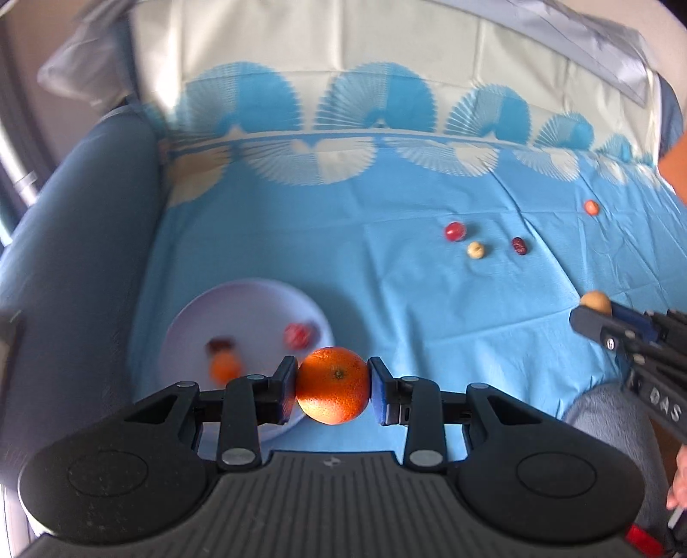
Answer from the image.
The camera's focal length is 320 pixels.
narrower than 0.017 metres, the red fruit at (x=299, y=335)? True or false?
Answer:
false
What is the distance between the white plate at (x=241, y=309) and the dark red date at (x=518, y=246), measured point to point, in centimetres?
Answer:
About 43.6 centimetres, straight-line.
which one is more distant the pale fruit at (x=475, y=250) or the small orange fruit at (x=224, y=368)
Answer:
The pale fruit is further away.
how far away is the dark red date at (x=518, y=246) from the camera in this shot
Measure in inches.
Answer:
It's 18.1 inches away.
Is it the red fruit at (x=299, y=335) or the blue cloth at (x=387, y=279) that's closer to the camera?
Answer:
The red fruit.
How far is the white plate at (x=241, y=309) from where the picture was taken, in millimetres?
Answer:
It's about 385 millimetres away.
